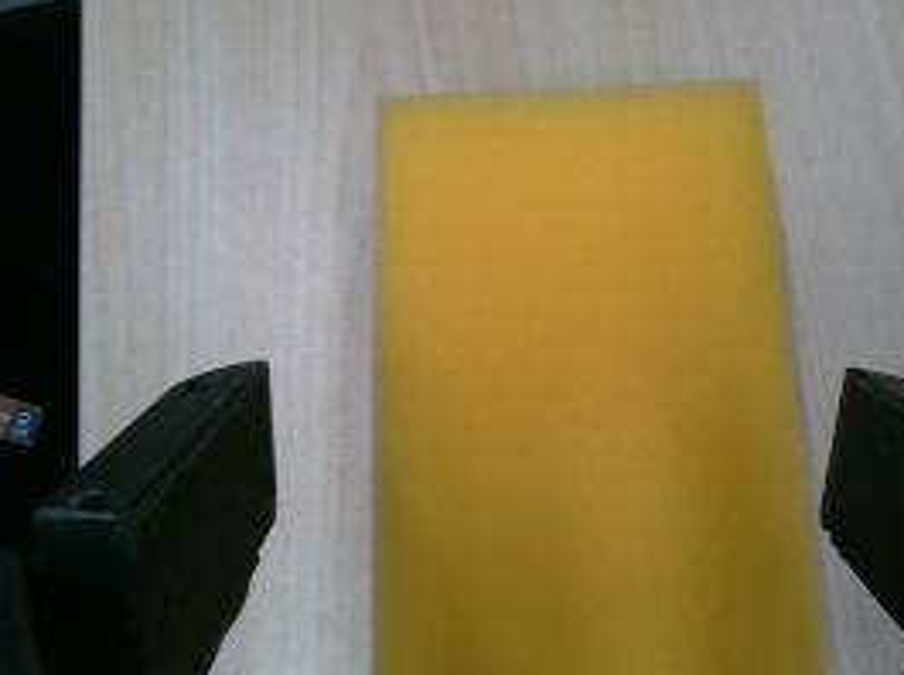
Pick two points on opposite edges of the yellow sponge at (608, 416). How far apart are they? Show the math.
Real span ≈ 6.6 cm
Edges: (378, 420), (794, 413)
Apparent span = √((794 − 378)² + (420 − 413)²) = 416 px
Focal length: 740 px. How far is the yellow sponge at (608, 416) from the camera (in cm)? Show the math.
Depth = focal length × real span / apparent span = 740 × 6.6 / 416 = 11.7 cm
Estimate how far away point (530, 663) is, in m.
0.112
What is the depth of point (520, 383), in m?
0.120
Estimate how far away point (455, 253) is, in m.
0.125
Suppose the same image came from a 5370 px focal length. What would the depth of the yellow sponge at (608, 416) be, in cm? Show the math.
Depth = focal length × real span / apparent span = 5370 × 6.6 / 416 = 85.2 cm
